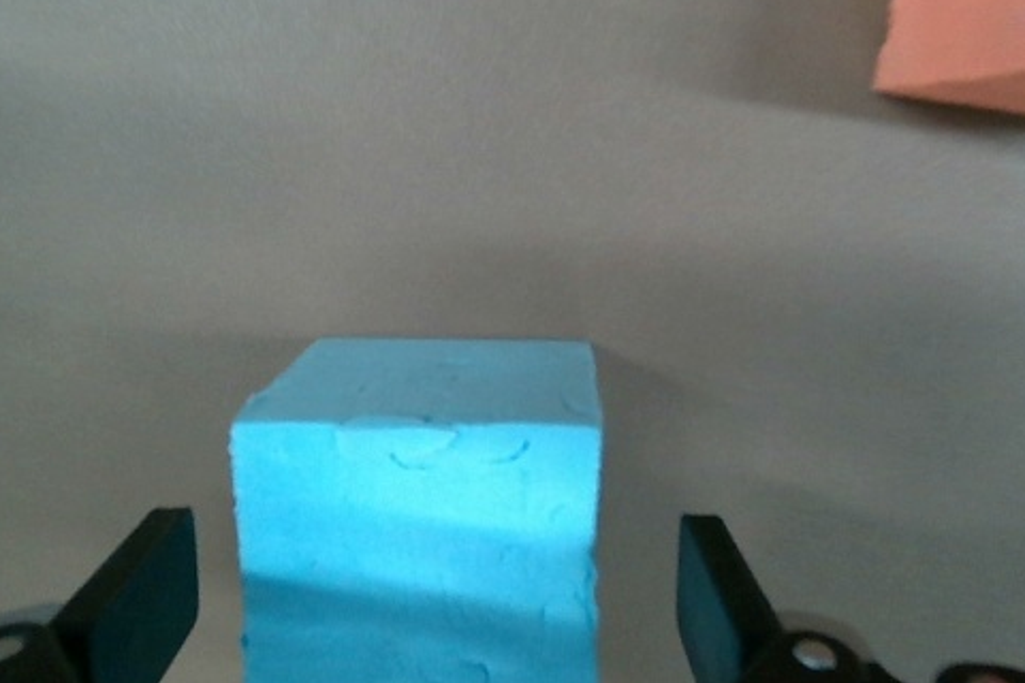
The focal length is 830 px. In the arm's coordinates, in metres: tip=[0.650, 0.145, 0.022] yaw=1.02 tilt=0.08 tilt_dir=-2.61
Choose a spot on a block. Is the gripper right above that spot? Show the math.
Block: at (419, 528)
Going straight down, the gripper lands at: (444, 532)
Error right in the image ≈ 0.000 m
Error up in the image ≈ 0.015 m
Image right, in the arm's axes = (cos(yaw), sin(yaw)) = (cos(1.02), sin(1.02)) = (0.523, 0.852)
Image up, in the arm's axes = (-sin(yaw), cos(yaw)) = (-0.852, 0.523)
Move = error right × image right + error up × image up = 0.000 × (0.523, 0.852) + 0.015 × (-0.852, 0.523) = (-0.013, 0.008) m
Goal = tip + move = (0.650, 0.145) + (-0.013, 0.008) = (0.637, 0.153) m
Length of the move = √((-0.013)² + 0.008²) = 0.015 m
Lined up (within 0.02 m)? 0.015 < 0.02, so yes
